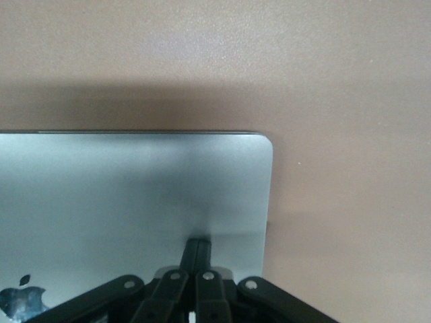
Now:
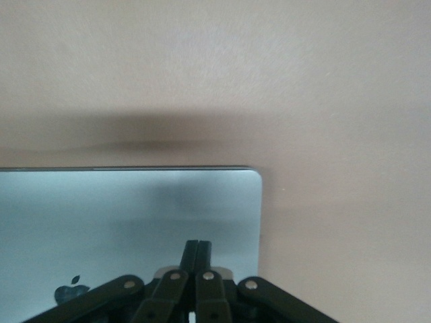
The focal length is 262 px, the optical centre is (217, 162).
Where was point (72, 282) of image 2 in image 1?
[20, 284]
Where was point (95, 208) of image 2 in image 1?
[45, 186]
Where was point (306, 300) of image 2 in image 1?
[319, 298]
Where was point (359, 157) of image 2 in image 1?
[400, 121]
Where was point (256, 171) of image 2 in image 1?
[265, 137]
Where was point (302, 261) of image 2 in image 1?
[317, 252]
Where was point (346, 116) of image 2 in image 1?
[388, 64]
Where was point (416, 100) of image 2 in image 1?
out of view
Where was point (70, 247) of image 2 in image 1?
[14, 238]
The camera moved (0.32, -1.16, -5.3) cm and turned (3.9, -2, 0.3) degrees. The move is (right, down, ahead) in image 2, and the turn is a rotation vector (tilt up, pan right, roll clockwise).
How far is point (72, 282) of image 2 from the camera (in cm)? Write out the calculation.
Match in image 1: (20, 284)
Lens distortion: small
Corrected for the turn = (20, 284) rotated by (-3.9, 2, -0.3) degrees = (28, 304)
Parallax in x = 28 - 72 = -44 px
Pixels from centre = 28 - 217 = -189 px
Depth = (focal length * move right - pixels from centre * move ahead) / parallax = (262 * 0.32 - (-189) * (-5.3)) / (-44) = (83.84 - 1001.7) / (-44) = -917.86 / (-44) = 20.9 cm
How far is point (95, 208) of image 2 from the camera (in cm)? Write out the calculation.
Match in image 1: (45, 186)
Lens distortion: small
Corrected for the turn = (45, 186) rotated by (-3.9, 2, -0.3) degrees = (57, 204)
Parallax in x = 57 - 95 = -38 px
Pixels from centre = 57 - 217 = -160 px
Depth = (focal length * move right - pixels from centre * move ahead) / parallax = (262 * 0.32 - (-160) * (-5.3)) / (-38) = (83.84 - 848) / (-38) = -764.16 / (-38) = 20.1 cm
